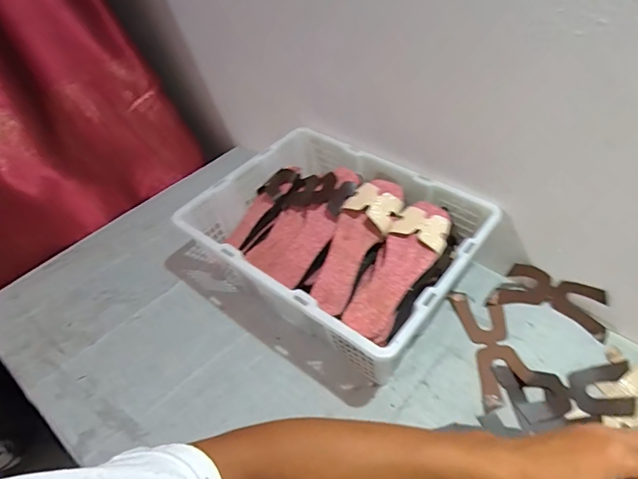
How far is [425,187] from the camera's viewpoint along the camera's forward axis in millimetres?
759

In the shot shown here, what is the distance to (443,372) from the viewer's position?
0.681m

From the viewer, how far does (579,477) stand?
29.2cm

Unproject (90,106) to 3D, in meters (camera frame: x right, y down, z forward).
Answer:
(-0.515, -0.303, 1.019)

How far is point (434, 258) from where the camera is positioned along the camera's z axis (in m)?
0.613

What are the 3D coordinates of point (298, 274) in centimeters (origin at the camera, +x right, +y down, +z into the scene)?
(-3.3, 5.9, 72.4)

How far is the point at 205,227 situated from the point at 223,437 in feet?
1.772

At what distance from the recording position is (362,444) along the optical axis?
0.344 m

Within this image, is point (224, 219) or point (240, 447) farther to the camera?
point (224, 219)

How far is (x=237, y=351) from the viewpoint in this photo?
0.755 m

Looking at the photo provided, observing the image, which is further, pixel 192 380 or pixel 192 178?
pixel 192 178

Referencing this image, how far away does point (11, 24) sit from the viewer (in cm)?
90.1

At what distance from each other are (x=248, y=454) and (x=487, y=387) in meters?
0.454

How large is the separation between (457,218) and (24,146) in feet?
2.852

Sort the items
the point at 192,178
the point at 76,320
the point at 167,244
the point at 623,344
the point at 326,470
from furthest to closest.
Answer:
the point at 192,178 → the point at 167,244 → the point at 76,320 → the point at 623,344 → the point at 326,470

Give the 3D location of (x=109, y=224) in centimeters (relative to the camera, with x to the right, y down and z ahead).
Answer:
(-47.3, -3.3, 101.7)

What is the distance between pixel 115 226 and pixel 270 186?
1.303ft

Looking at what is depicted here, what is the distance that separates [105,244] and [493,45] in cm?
86.0

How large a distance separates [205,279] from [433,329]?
0.466 m

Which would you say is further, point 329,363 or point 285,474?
point 329,363

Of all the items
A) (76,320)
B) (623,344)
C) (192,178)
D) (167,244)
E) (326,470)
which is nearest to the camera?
(326,470)

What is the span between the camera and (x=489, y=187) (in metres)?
0.753

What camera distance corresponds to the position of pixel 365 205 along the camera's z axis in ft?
2.247
